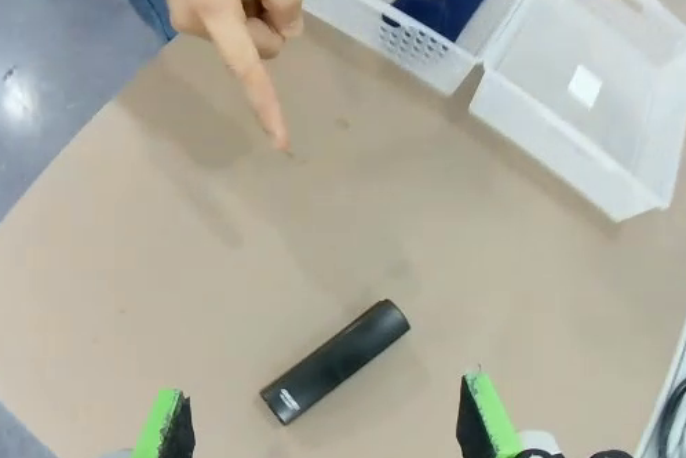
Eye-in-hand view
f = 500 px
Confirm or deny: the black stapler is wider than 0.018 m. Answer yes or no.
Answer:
yes
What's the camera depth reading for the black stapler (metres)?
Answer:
It's roughly 0.333 m from the lens.
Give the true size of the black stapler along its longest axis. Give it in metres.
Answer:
Roughly 0.112 m.
